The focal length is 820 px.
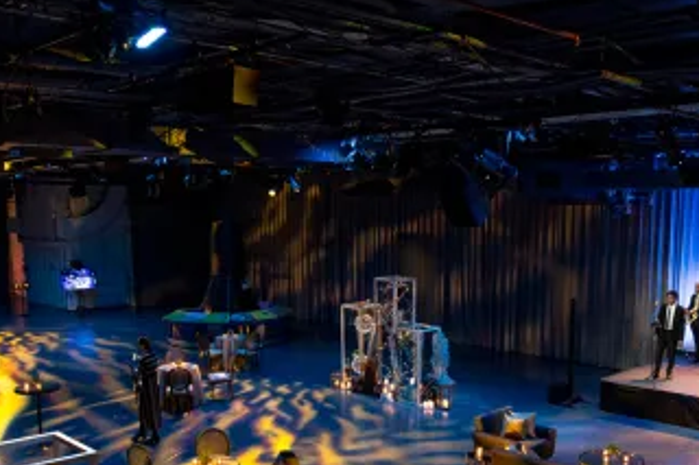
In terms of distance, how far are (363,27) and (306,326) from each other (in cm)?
1564

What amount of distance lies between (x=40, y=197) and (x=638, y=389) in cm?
2010

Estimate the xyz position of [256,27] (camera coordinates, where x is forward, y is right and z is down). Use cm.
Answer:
(685, -72, -160)

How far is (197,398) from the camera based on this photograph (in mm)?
12569

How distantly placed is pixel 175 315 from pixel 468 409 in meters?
8.64

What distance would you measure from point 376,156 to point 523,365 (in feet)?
17.1

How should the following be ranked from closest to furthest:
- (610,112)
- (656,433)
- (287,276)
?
1. (610,112)
2. (656,433)
3. (287,276)

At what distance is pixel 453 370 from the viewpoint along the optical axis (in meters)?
15.3

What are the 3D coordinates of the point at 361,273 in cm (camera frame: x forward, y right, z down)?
(2085, 34, 111)

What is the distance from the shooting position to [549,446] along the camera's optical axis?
27.8 ft

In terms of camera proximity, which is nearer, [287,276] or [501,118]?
[501,118]

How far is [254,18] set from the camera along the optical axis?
20.9 ft

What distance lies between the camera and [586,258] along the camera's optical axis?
16.3 metres

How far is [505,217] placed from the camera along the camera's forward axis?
58.1 ft

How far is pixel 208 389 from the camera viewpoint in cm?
1327

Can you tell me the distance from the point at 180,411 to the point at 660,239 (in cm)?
932

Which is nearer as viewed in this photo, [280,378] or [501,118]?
[501,118]

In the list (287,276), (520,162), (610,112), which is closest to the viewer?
(610,112)

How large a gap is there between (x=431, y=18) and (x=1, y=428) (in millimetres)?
8434

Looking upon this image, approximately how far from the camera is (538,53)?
278 inches

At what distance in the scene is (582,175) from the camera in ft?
39.9

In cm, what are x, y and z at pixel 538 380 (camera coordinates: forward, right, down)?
(1433, 343, 269)
